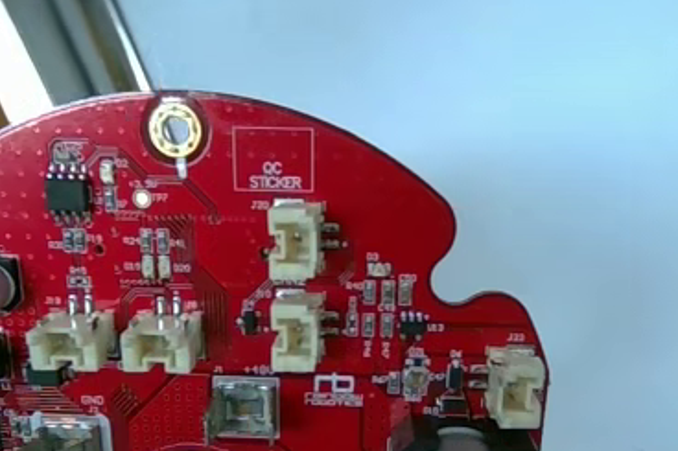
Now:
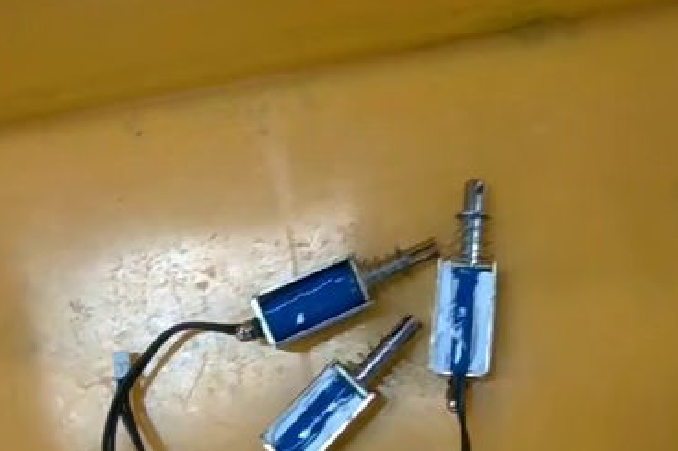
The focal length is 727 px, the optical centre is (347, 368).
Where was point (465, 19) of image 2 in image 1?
out of view
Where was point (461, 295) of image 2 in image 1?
out of view
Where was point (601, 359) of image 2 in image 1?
out of view
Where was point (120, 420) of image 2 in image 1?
out of view
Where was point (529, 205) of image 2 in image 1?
out of view
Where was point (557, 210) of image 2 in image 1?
out of view
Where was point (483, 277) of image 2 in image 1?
out of view
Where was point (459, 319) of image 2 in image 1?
out of view
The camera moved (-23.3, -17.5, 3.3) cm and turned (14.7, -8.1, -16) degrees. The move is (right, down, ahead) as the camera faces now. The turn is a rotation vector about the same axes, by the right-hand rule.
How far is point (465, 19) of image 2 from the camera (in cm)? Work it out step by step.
Same point in image 1: out of view, so can't triangulate
Estimated depth ≈ 18.8 cm
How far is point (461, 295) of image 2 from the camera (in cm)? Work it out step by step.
Same point in image 1: out of view, so can't triangulate
Estimated depth ≈ 18.7 cm
